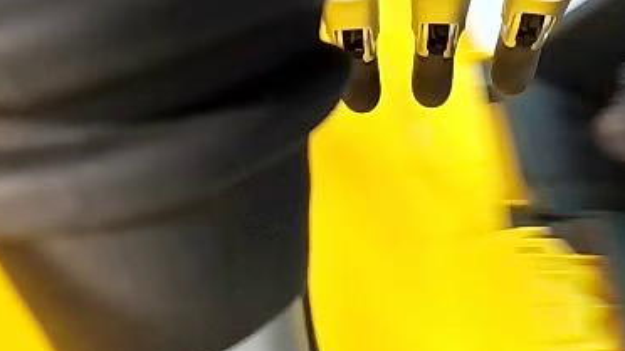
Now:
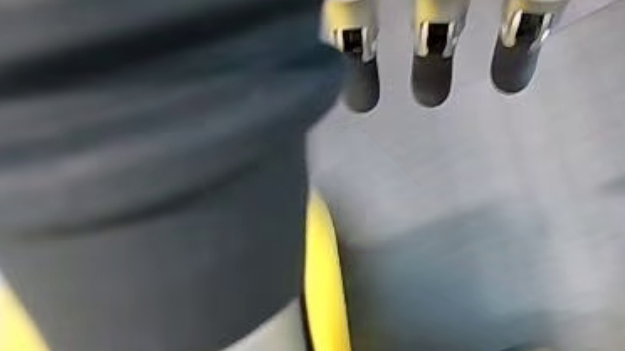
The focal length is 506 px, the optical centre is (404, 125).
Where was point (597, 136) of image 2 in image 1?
out of view
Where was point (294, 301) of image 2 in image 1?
on the gripper
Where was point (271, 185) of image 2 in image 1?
on the gripper
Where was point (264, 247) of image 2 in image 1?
on the gripper
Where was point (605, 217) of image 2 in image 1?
out of view
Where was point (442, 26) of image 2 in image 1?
on the gripper
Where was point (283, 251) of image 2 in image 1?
on the gripper
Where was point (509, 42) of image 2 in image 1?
on the gripper
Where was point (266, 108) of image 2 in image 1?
on the gripper
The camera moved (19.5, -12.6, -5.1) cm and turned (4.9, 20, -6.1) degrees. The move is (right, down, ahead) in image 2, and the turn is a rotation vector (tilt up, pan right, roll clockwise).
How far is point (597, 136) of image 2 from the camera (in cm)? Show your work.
In image 1: out of view, so can't triangulate
Depth by eye ≈ 60.5 cm
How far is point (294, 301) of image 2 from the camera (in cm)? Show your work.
In image 1: it moves with the camera, so can't triangulate
Depth by eye ≈ 6.7 cm
